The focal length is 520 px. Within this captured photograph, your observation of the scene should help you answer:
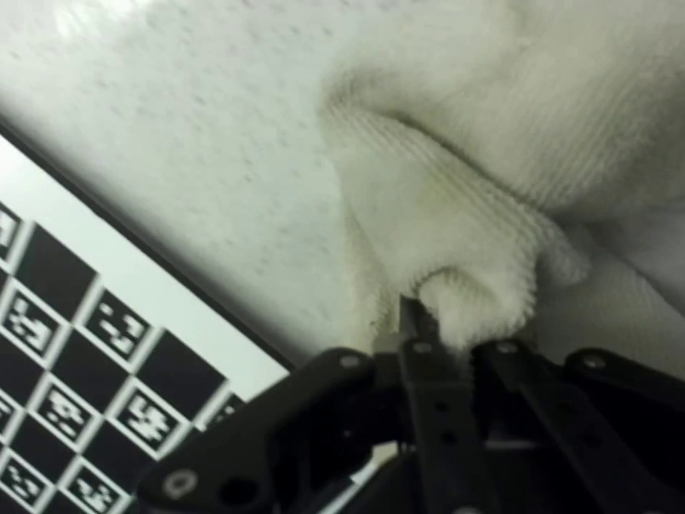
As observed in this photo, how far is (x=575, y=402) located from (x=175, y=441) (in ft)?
0.586

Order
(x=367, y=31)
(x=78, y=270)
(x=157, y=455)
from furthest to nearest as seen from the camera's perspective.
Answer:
(x=157, y=455) > (x=78, y=270) > (x=367, y=31)

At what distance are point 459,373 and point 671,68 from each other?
8.7 centimetres

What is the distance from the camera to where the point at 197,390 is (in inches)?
8.33

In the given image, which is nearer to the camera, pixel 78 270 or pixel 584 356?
pixel 584 356

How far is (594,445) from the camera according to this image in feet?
0.288

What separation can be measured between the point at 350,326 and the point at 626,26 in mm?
109

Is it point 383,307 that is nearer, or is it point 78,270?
point 383,307

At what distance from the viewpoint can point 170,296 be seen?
0.655 ft

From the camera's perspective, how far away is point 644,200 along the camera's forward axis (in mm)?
142

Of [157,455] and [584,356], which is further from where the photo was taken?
[157,455]

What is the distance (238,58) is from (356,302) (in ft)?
0.278

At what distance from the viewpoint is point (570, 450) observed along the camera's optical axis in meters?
0.086

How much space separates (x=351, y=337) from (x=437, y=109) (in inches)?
2.93

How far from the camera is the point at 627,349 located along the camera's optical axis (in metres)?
0.152

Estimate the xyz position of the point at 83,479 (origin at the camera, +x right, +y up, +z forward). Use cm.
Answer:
(-12.5, -10.7, 25.0)

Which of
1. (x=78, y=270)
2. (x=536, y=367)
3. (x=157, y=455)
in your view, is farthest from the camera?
(x=157, y=455)

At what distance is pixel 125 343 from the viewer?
212 mm

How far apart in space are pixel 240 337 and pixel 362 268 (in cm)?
6.6

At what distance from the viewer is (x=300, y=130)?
0.168m

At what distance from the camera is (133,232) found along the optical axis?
199 mm

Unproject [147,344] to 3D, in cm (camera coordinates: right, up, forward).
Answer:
(-7.9, -3.5, 20.9)

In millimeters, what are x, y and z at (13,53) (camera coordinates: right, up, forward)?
(-114, 71, 180)
